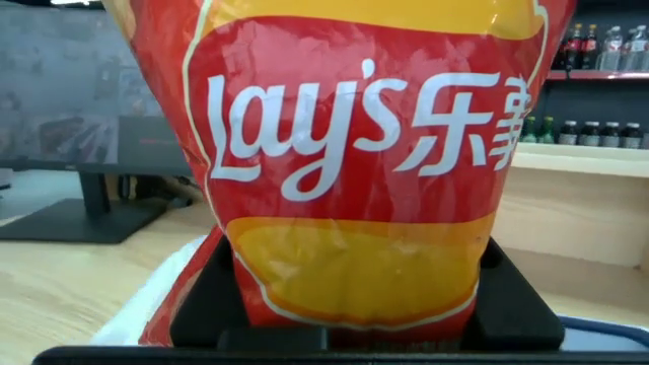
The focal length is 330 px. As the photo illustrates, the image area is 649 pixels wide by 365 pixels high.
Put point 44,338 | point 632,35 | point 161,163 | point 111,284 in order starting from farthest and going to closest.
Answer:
point 632,35 → point 161,163 → point 111,284 → point 44,338

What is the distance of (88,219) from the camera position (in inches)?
22.45

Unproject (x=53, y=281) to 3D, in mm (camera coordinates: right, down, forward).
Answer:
(-337, 125, 411)

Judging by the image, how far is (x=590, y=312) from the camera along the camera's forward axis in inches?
16.44

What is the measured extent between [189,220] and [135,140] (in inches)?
6.61

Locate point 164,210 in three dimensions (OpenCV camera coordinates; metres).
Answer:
(-0.308, 0.056, 0.643)

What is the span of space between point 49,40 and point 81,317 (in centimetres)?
46.0

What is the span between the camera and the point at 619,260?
45.5 cm

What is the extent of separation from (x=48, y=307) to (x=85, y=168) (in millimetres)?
262

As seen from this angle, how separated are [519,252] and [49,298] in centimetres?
61.6

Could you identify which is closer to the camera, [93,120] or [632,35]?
[93,120]

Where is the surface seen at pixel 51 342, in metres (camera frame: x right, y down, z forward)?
(-0.259, 0.153, 0.314)

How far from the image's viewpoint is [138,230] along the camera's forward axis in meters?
0.558

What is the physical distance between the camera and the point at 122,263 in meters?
0.458

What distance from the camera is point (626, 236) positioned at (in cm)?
44.2

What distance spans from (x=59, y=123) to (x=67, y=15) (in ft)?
0.569

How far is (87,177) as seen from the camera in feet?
1.879

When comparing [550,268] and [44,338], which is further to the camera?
[550,268]

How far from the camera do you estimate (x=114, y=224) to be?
55.6cm

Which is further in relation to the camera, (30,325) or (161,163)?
(161,163)

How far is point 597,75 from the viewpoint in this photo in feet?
5.615

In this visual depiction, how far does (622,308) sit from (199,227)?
632mm

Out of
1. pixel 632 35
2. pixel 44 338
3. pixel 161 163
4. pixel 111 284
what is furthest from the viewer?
pixel 632 35
